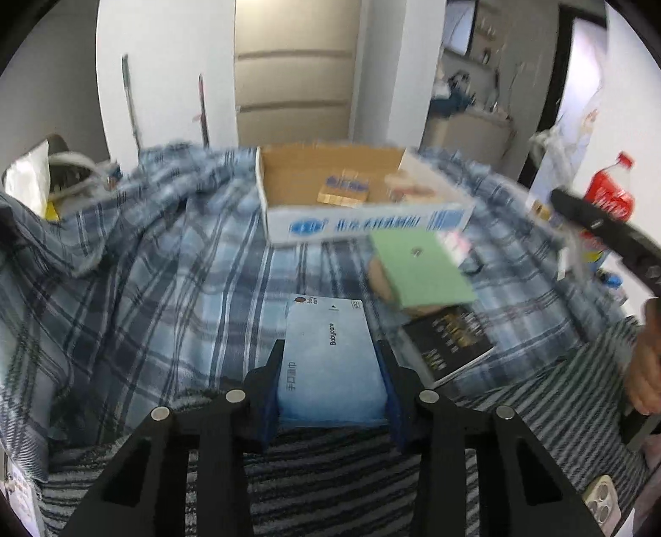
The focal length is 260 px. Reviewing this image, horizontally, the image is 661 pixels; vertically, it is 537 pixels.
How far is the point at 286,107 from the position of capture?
981 mm

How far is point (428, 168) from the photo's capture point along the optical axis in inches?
13.75

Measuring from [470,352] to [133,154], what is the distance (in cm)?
191.9

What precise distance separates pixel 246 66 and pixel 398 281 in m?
1.112

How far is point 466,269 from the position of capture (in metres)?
0.248

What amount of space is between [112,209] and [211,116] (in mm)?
1428

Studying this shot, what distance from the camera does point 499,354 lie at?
17.7 centimetres

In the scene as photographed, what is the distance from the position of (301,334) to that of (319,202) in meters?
0.225

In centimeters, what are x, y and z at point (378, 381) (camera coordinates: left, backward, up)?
(-1.9, -9.3, -4.3)

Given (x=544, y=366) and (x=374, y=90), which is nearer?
(x=544, y=366)

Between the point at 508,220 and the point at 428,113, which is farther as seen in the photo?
the point at 428,113

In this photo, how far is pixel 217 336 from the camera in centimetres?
17.4

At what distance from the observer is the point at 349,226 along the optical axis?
9.79 inches

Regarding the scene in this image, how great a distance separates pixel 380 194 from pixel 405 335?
23.1cm

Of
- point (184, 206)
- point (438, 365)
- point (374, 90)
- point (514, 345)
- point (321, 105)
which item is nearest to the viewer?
point (438, 365)

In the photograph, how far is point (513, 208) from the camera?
31.3cm

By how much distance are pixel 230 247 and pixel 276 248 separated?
46 mm

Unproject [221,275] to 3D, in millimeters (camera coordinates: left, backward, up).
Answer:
(96, -216, -5)

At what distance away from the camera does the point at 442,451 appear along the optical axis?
5.0 cm

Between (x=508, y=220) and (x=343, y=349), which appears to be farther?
(x=508, y=220)

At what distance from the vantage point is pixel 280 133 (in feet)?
3.488

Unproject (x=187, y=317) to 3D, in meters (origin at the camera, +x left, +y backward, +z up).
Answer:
(0.106, -0.171, -0.035)

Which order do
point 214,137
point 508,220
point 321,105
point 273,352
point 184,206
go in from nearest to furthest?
1. point 273,352
2. point 184,206
3. point 508,220
4. point 321,105
5. point 214,137
